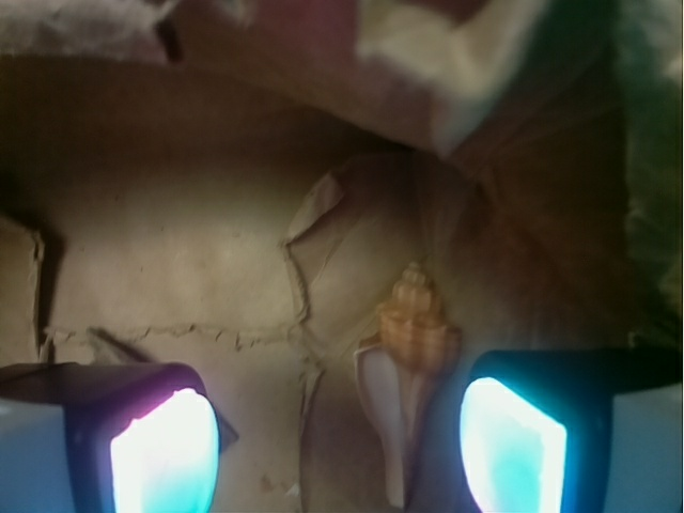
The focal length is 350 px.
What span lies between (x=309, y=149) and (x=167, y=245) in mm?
69

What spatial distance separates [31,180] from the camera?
137 millimetres

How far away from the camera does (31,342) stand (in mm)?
135

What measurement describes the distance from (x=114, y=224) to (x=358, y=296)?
102 millimetres

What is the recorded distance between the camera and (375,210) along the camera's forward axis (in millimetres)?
134

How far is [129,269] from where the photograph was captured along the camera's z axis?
138 millimetres

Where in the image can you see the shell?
(403, 363)

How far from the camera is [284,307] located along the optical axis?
140 mm

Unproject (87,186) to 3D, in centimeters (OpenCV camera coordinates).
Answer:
(-9.7, -3.1, 13.8)

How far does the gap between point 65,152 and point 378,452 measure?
17.1cm

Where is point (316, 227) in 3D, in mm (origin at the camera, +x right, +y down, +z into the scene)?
(-3, -13, 135)

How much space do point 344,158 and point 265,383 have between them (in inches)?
3.74

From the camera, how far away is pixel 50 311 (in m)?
0.14

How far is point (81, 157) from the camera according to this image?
0.447 ft

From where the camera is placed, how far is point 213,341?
0.454 feet
